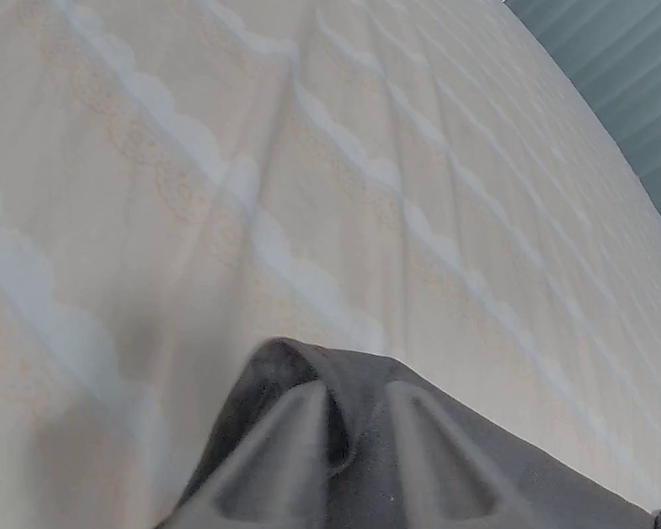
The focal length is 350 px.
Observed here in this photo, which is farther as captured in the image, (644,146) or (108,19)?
(644,146)

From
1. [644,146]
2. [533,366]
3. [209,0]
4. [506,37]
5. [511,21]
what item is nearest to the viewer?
[209,0]

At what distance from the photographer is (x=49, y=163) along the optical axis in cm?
9.4

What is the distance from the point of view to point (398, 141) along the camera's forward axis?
7.66 inches

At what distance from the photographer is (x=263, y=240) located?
127 mm

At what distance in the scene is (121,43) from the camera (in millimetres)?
121

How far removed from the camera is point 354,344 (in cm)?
13.2

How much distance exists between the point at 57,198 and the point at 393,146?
0.164 metres

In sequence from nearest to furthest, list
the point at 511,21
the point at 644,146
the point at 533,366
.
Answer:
the point at 533,366
the point at 511,21
the point at 644,146

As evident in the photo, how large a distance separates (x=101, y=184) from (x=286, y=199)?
0.069 meters

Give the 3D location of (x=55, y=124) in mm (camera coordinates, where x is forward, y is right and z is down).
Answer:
(97, -98, -45)

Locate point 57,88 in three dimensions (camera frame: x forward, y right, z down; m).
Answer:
(0.100, -0.105, -0.062)

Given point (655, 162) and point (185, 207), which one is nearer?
point (185, 207)

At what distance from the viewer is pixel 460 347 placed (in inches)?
6.42

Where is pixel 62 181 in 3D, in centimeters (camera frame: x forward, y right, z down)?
(9.5, -8.8, -2.4)

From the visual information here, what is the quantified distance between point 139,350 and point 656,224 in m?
1.266

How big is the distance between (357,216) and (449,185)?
86mm

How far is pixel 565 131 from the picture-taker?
0.472 m

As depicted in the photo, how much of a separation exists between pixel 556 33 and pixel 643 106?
48.9 cm

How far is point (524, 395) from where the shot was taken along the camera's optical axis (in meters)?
0.176

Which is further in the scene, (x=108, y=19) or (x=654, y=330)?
(x=654, y=330)

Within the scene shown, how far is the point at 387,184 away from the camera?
174mm

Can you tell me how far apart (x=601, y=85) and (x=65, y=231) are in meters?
1.654
